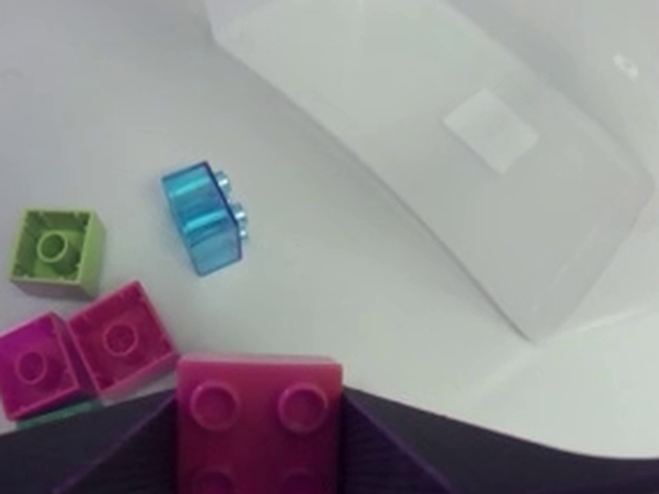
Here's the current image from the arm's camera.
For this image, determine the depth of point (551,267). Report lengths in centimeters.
approximately 22.6 cm
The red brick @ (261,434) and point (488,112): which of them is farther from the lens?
point (488,112)
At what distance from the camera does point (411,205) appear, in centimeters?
approximately 23.1 cm
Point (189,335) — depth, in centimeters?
approximately 19.8 cm
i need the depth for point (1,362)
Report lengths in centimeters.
approximately 16.4 cm
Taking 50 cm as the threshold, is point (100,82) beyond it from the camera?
no
